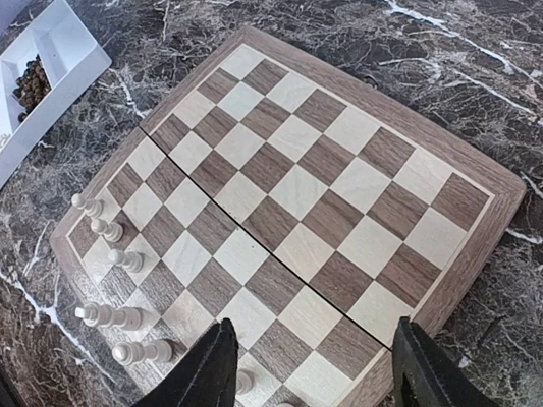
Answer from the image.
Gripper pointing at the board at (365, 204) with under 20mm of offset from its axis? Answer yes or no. no
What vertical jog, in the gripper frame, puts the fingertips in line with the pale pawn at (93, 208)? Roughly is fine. It's 5cm down in the gripper's frame.
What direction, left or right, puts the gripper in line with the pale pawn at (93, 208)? Left, I think.
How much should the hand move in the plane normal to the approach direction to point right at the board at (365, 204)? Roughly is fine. It's 3cm right and 3cm down in the gripper's frame.
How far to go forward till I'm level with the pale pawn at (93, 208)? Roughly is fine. 15cm.
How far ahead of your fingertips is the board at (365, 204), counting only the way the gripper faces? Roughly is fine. Close to 13cm.
